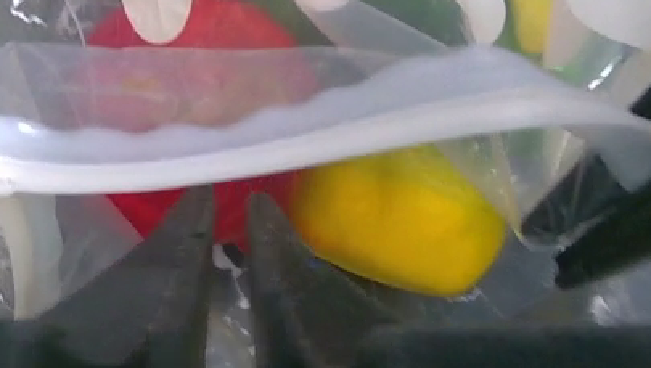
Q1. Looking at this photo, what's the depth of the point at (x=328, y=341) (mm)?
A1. 76 mm

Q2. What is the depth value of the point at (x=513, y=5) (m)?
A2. 0.148 m

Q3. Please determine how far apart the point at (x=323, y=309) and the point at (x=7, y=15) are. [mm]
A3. 209 mm

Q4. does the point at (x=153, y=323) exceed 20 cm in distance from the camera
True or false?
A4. false

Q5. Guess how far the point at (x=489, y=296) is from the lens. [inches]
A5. 11.7 in

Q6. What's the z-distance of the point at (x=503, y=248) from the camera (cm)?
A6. 30.6 cm

